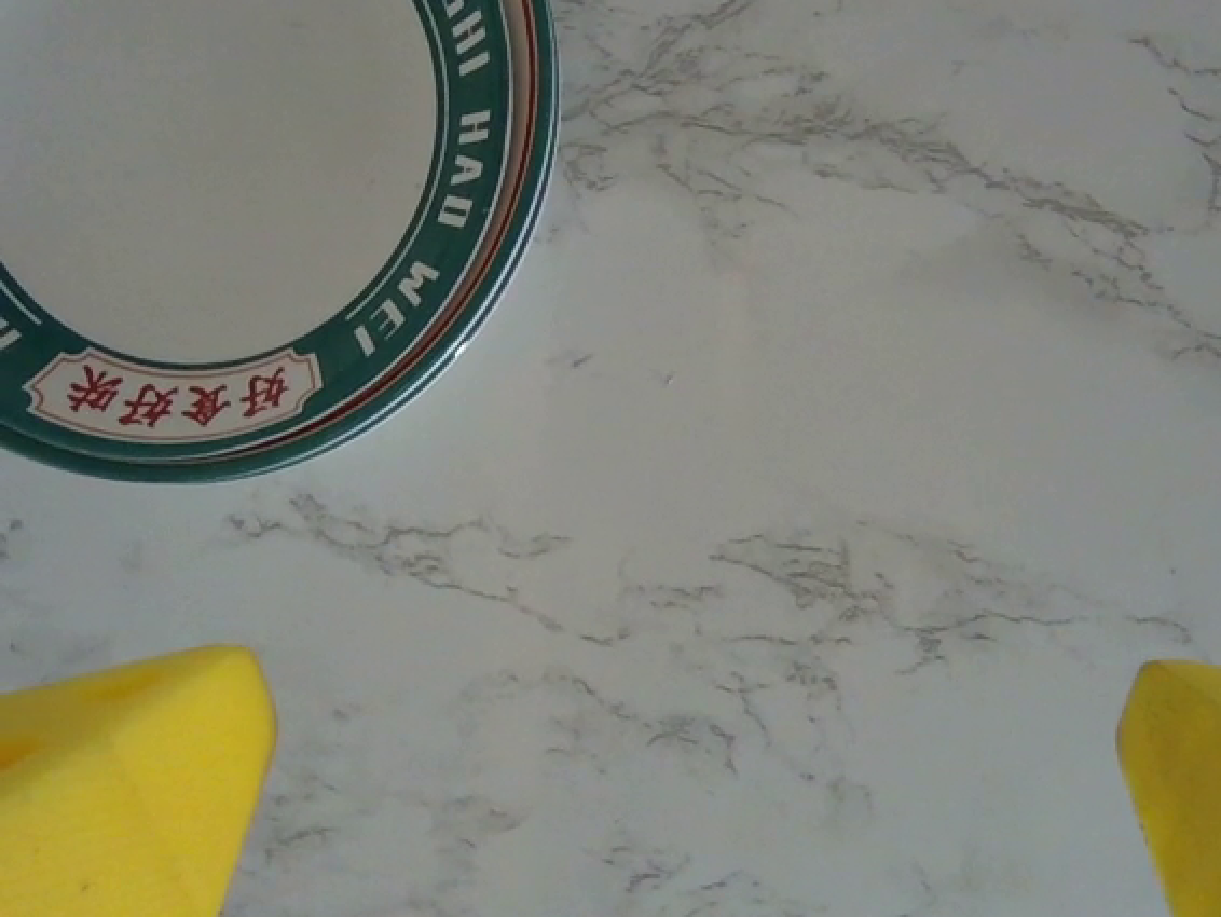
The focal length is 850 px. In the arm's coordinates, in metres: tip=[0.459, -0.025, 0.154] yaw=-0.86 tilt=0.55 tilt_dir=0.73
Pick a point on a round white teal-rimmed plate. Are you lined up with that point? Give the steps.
Round white teal-rimmed plate: at (102, 408)
Going straight down, the gripper lands at: (702, 560)
Error right in the picture ≈ -0.154 m
Error up in the picture ≈ 0.039 m
Picture right, in the arm's axes = (cos(yaw), sin(yaw)) = (cos(-0.86), sin(-0.86)) = (0.652, -0.758)
Picture up, in the arm's axes = (-sin(yaw), cos(yaw)) = (0.758, 0.652)
Move = error right × picture right + error up × picture up = -0.154 × (0.652, -0.758) + 0.039 × (0.758, 0.652) = (-0.071, 0.142) m
Target = tip + move = (0.459, -0.025) + (-0.071, 0.142) = (0.388, 0.117) m
Distance to move = √((-0.071)² + 0.142²) = 0.159 m
Lined up (within 0.02 m)? 0.159 ≥ 0.02, so no
